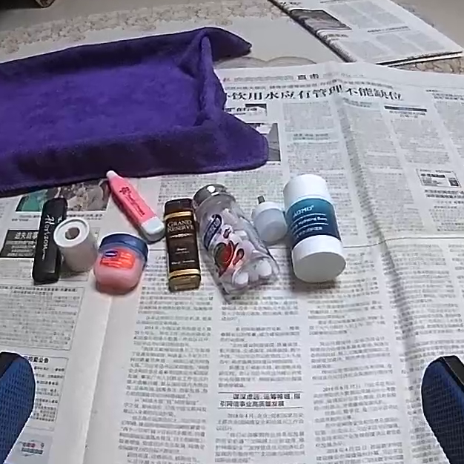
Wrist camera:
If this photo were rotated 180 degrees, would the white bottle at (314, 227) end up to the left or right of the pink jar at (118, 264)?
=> left
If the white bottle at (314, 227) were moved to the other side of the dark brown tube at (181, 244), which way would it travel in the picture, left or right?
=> left
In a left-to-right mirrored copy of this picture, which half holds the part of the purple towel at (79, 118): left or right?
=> right
